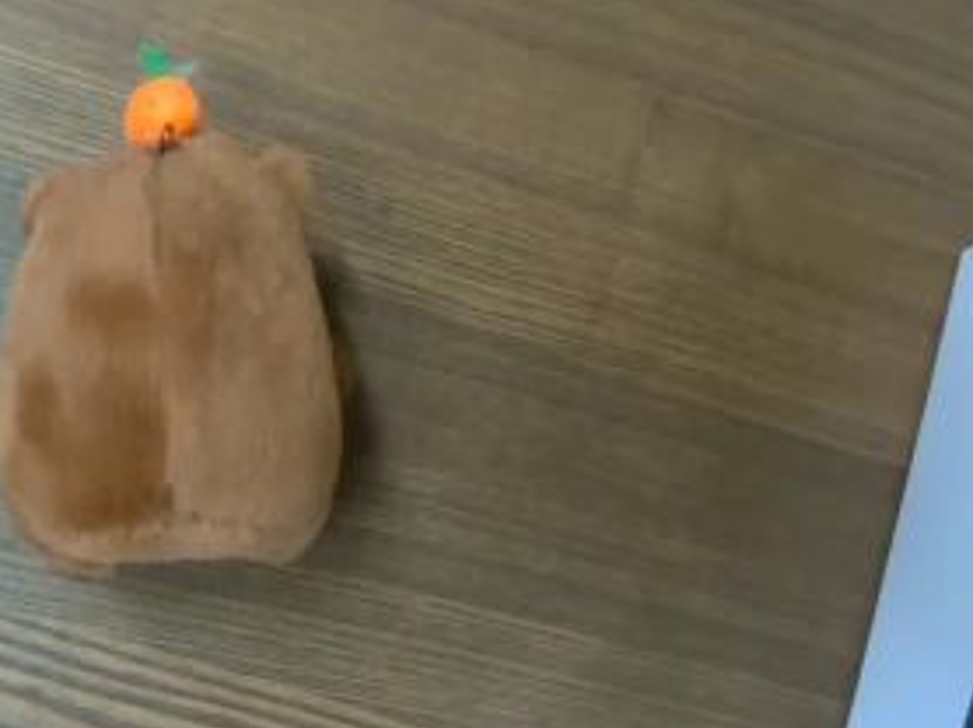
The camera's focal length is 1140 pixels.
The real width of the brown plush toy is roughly 72 mm.
